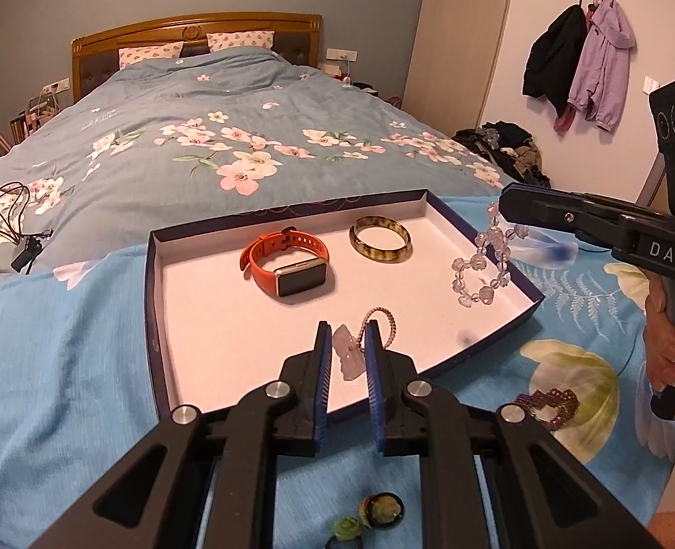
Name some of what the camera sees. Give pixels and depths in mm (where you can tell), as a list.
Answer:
- shallow dark-blue tray (150, 290): 190 mm
- purple beaded bracelet (548, 406)
- pale pendant (348, 354): 126 mm
- orange smartwatch (288, 261)
- clear crystal bead bracelet (483, 269)
- mottled olive bangle (382, 238)

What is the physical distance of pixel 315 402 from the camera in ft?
0.26

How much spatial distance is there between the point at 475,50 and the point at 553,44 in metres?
0.70

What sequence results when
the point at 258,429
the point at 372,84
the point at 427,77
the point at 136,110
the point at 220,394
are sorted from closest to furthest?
the point at 258,429 < the point at 220,394 < the point at 136,110 < the point at 427,77 < the point at 372,84

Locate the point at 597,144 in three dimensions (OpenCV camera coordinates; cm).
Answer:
(132.5, -63.3, 102.6)

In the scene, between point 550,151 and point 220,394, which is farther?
point 550,151

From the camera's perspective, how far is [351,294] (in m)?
0.25

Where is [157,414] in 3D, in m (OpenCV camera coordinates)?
(-0.091, 0.073, 0.124)

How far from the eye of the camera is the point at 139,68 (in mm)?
1179

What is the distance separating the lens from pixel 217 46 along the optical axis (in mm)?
1394

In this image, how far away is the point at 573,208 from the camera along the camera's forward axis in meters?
0.11

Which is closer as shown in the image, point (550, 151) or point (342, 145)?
point (342, 145)

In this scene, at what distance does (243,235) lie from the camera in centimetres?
26.7

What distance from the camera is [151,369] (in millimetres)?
143

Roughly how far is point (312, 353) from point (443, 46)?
2.52 metres

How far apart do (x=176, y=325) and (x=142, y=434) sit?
0.09 meters

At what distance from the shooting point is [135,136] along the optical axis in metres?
0.54

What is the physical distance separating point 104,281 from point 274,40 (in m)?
2.06
